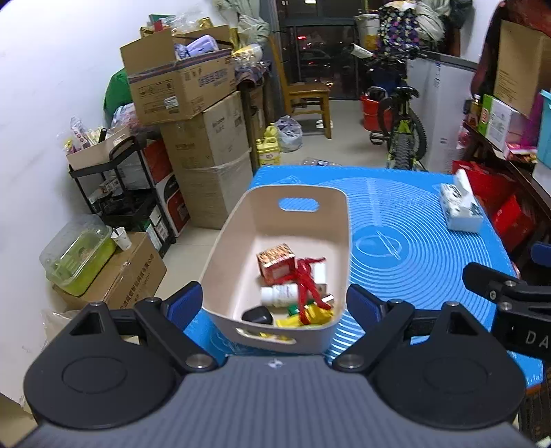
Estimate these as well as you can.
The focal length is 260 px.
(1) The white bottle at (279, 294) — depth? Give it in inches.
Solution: The camera is 16 inches from the white bottle at (279, 294).
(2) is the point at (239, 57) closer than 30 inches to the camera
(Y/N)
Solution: N.
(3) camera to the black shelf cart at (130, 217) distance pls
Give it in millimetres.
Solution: Around 987 millimetres.
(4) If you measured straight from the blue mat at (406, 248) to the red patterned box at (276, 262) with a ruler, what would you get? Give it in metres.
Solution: 0.29 metres
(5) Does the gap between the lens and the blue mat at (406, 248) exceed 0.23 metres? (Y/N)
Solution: Y.
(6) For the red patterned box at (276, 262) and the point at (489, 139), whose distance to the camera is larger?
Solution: The point at (489, 139) lies farther out.
